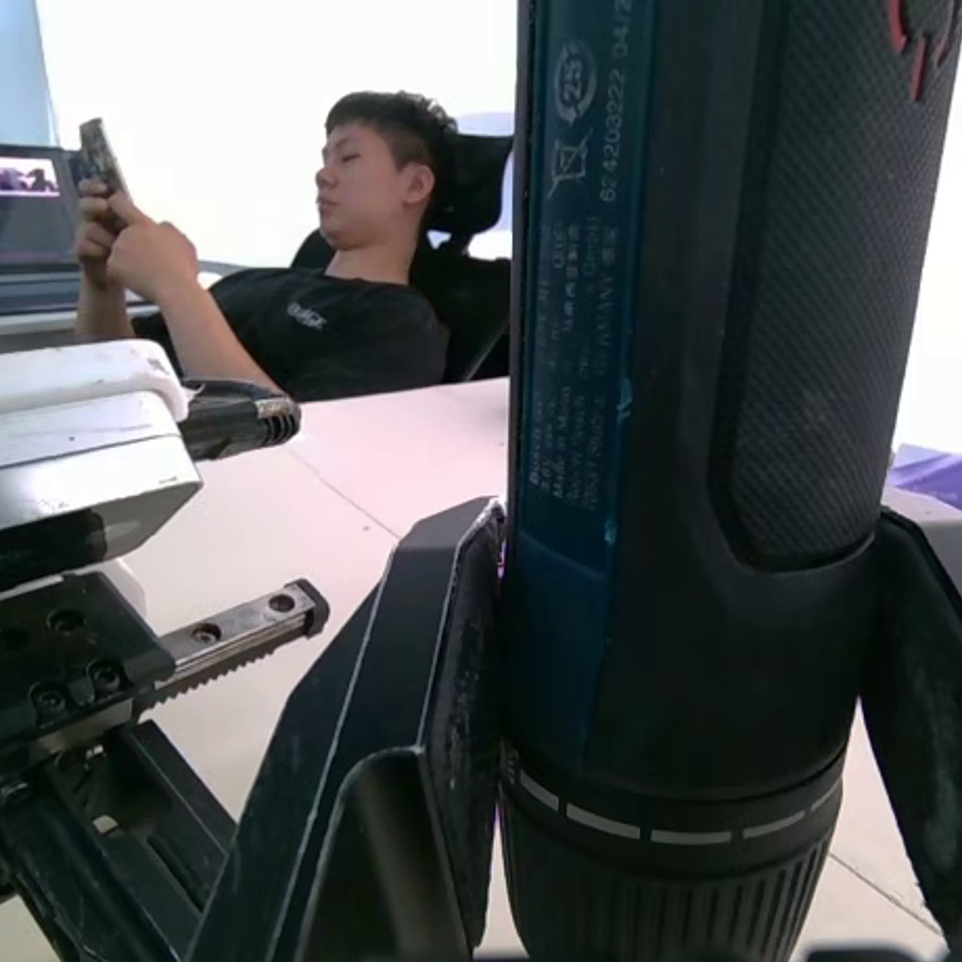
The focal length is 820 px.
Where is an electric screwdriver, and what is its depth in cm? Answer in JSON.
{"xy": [724, 249], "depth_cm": 6.0}
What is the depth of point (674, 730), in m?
0.073
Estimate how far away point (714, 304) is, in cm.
6.2
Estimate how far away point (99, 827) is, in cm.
14.0
